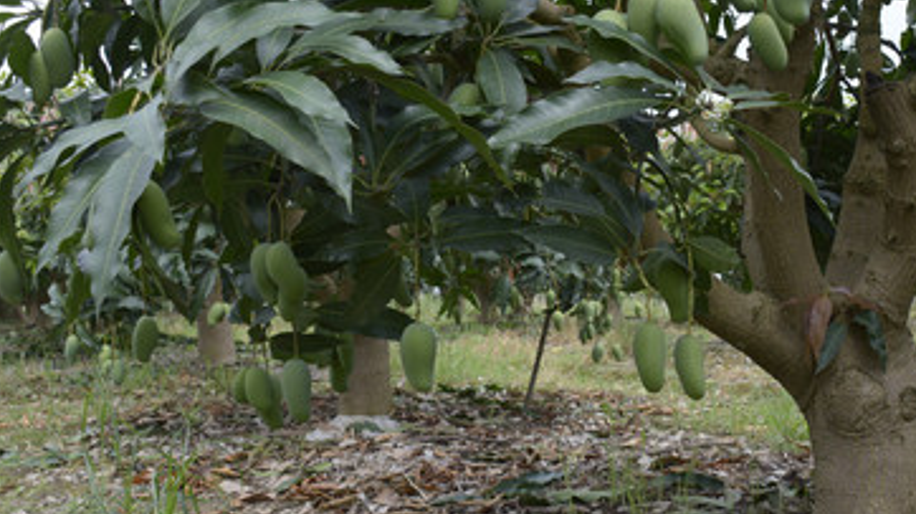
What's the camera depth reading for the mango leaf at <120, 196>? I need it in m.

From where the picture was taken, the mango leaf at <120, 196> is about 1.52 m away.

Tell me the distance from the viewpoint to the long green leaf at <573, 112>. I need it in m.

From the lens, the long green leaf at <573, 112> is about 1.78 m away.

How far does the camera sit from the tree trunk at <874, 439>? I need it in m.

The depth of the tree trunk at <874, 439> is 2.65 m.

